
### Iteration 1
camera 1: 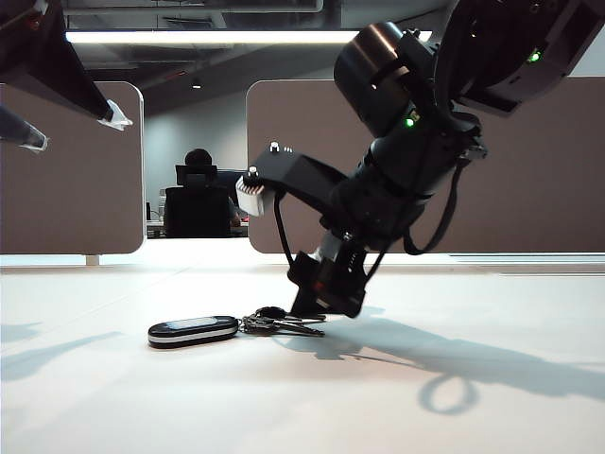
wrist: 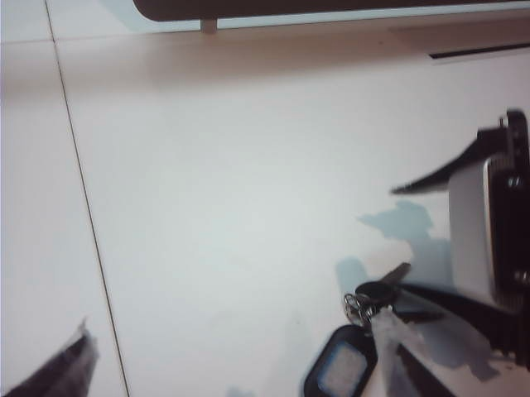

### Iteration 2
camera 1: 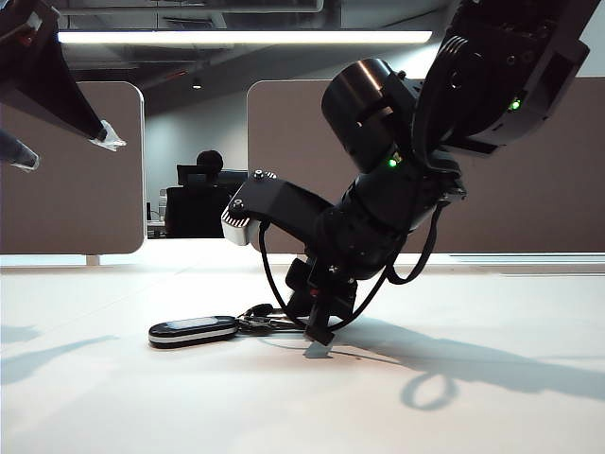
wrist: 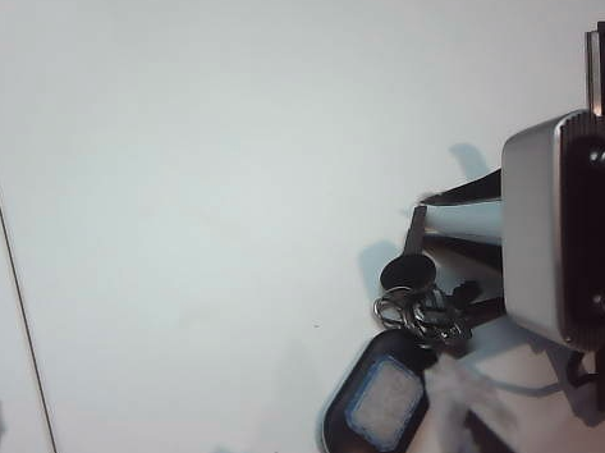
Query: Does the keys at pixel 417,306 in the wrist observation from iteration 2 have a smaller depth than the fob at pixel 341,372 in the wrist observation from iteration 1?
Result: No.
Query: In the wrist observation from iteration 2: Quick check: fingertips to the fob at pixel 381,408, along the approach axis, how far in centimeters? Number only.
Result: 10.3
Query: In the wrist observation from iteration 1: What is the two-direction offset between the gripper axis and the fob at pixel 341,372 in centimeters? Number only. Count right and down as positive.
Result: [+5.4, +13.9]
